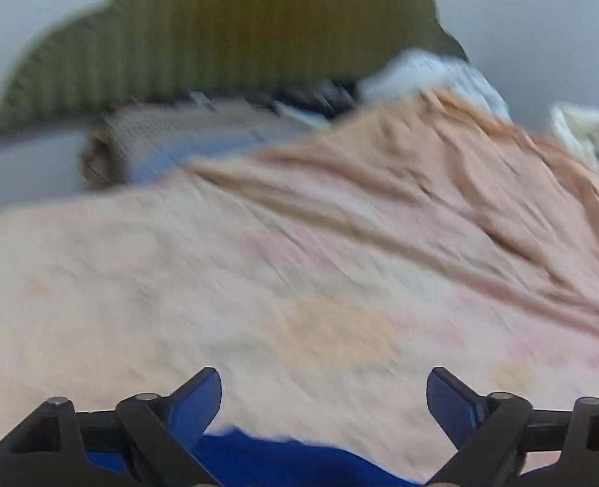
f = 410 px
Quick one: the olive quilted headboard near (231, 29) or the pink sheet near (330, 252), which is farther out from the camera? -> olive quilted headboard
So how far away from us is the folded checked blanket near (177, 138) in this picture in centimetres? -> 90.8
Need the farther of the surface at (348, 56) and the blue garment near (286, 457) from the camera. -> surface at (348, 56)
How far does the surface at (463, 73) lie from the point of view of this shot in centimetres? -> 77.0
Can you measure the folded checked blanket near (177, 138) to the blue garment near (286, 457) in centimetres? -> 83.6
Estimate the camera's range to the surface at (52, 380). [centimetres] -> 26.3
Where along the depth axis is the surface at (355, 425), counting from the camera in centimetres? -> 25.5
